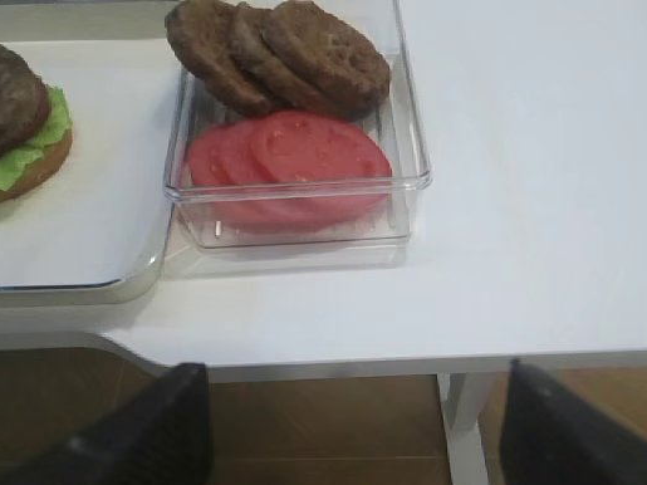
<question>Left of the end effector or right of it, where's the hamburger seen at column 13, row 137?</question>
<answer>left</answer>
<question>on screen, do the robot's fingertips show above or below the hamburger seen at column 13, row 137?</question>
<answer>below</answer>
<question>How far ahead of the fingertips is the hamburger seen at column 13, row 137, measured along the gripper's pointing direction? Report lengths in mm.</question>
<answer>around 249 mm</answer>
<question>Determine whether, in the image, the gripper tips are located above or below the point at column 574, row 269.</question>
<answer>below</answer>
